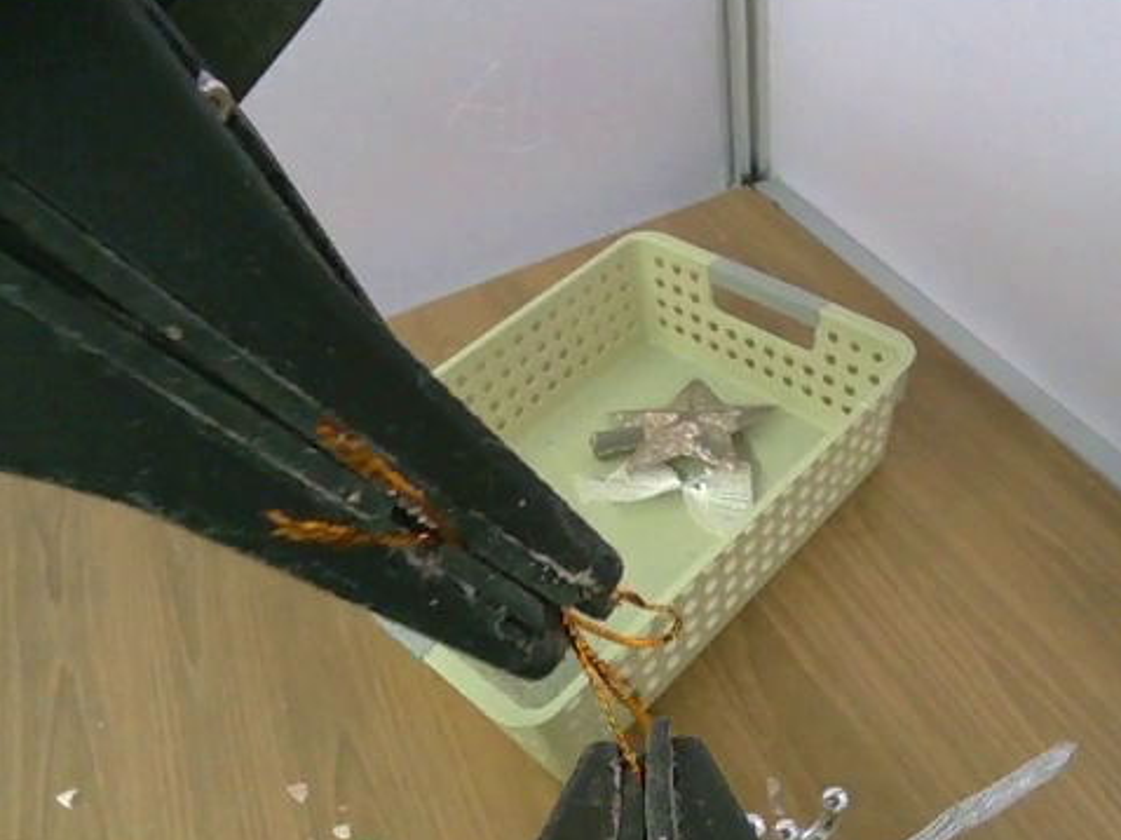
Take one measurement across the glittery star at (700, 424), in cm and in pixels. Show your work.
Physical size ≈ 8.0 cm
Endpoints: (617, 424), (746, 424)
Apparent size = 746 - 617 = 129 px
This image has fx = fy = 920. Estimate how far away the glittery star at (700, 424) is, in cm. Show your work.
Distance from the camera = focal length · physical size / apparent size = 920 · 8.0 / 129 = 57.1 cm
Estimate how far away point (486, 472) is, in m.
0.070
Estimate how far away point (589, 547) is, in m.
0.074
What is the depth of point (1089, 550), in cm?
48.8
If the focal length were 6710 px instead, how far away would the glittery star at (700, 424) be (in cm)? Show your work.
Distance from the camera = focal length · physical size / apparent size = 6710 · 8.0 / 129 = 416.1 cm
